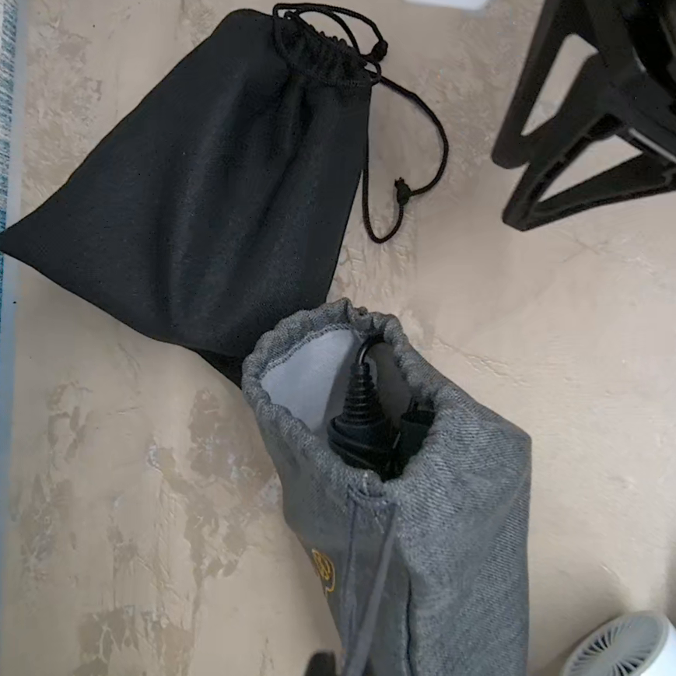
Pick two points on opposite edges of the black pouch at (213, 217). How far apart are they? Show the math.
True span ≈ 24.7 cm
Opposite edges: (113, 314), (386, 52)
Span in pixels = √((386 - 113)² + (314 - 52)²) = 378 px
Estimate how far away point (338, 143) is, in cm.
31.4
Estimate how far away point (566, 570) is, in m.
0.312
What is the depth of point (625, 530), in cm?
30.5
